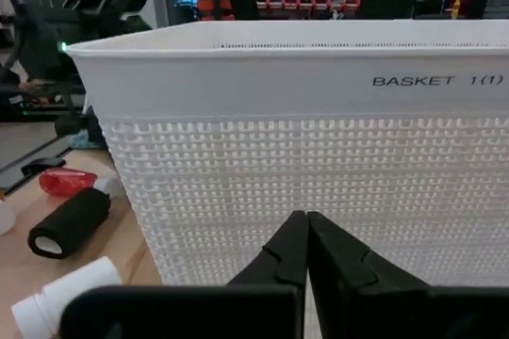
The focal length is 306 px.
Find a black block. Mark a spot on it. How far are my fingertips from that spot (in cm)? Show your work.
Where the fingertips would meet: at (304, 222), depth ≈ 10.9 cm
Black block: at (71, 221), depth ≈ 31.6 cm
Ahead = object depth − fingertip depth = 31.6 − 10.9 = 20.7 cm
Right of the fingertips ≈ -22.3 cm
Down from the fingertips ≈ 3.5 cm
Total distance = √(ahead² + right² + down²) = √(20.7² + (-22.3)² + 3.5²) = 30.6 cm
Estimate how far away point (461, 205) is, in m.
0.127
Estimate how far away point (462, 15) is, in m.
2.136
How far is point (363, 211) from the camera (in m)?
0.129
